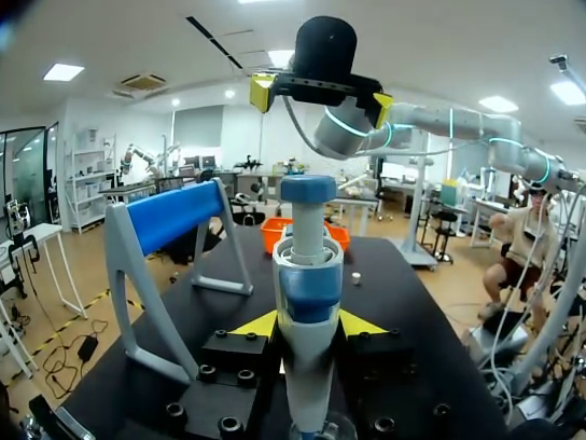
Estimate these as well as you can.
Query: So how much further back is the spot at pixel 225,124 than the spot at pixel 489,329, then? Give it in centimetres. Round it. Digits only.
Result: 466
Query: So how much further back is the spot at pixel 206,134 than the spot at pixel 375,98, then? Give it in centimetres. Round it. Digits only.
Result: 534
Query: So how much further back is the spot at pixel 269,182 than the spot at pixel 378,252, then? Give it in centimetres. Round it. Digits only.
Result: 359
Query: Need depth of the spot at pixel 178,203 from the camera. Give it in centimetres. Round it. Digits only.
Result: 33
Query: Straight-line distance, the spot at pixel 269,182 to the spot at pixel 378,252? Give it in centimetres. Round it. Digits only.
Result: 377
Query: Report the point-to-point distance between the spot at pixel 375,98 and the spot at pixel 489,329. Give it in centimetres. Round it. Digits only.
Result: 134
